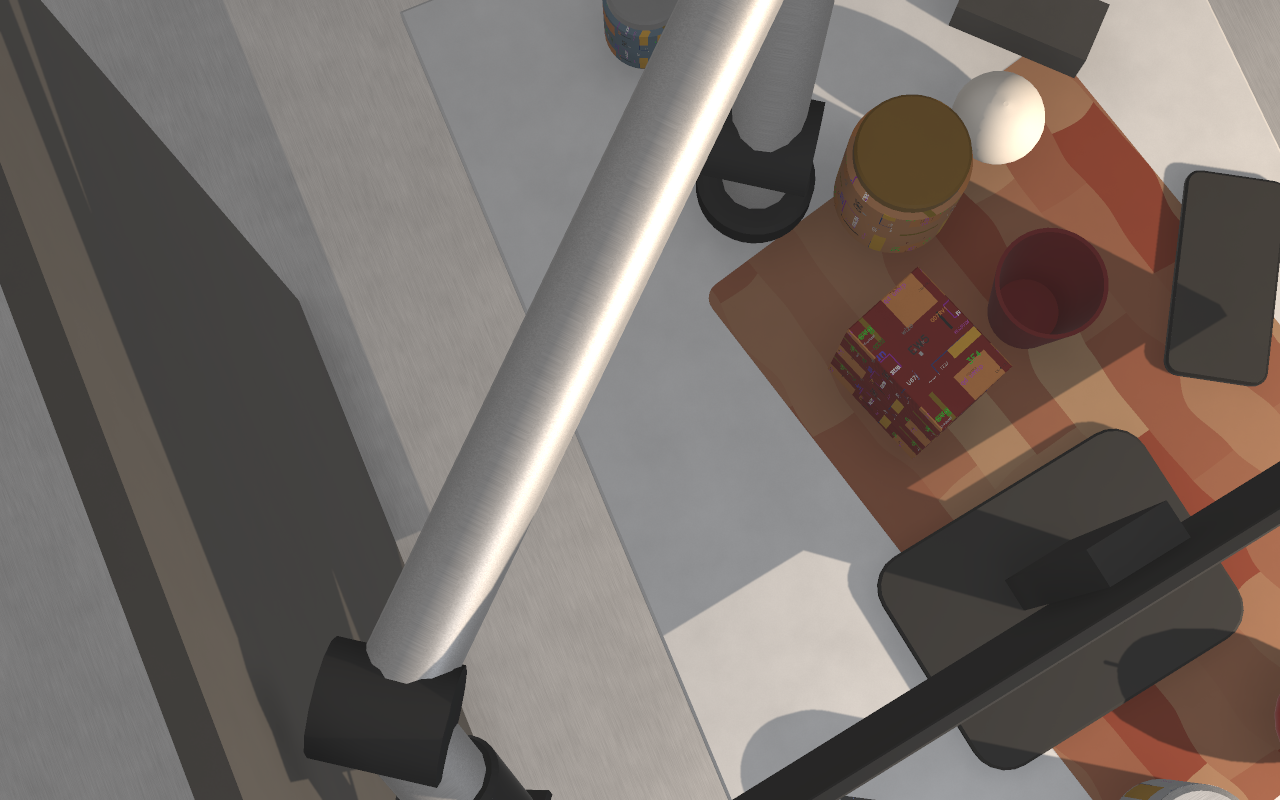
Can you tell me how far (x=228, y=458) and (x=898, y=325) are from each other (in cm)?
43.6

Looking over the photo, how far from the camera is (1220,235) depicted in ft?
4.78

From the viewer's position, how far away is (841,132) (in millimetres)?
1480

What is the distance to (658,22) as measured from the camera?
54.90 inches

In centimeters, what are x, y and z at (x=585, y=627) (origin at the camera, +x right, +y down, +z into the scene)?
(-5.8, 24.2, 213.8)

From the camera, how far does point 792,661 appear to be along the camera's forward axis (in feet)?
4.66

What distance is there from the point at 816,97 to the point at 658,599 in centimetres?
38.7

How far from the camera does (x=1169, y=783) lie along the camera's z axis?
134.4 cm

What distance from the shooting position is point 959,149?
134.9cm

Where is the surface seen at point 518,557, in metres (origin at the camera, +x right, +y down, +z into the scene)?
(-0.130, 0.168, 2.150)

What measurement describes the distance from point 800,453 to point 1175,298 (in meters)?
0.29

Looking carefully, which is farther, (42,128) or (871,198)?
(871,198)

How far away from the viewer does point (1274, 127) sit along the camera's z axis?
2217 millimetres

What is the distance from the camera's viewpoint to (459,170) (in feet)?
7.27

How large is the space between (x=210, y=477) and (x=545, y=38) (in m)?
0.49

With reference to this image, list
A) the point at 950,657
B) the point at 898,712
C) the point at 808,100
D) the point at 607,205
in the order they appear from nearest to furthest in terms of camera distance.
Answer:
the point at 607,205, the point at 898,712, the point at 808,100, the point at 950,657

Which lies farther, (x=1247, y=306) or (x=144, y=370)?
(x=1247, y=306)
